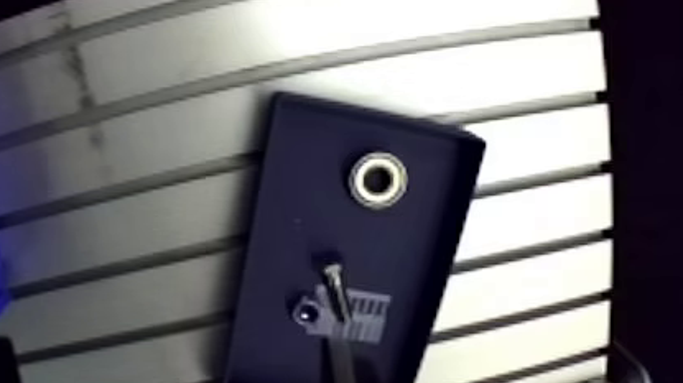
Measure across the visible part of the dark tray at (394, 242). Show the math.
True size: about 12.6 cm
Edges: (247, 251), (443, 286)
Size in the image = sqrt((443 - 247)^2 + (286 - 251)^2) = 199 px
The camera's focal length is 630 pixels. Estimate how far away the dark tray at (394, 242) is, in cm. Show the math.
Depth = focal length * true size / size in the image = 630 * 12.6 / 199 = 39.9 cm
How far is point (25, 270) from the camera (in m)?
0.397
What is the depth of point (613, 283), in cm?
148.4
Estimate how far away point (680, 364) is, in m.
1.610
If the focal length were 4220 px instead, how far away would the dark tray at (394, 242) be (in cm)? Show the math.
Depth = focal length * true size / size in the image = 4220 * 12.6 / 199 = 267.2 cm
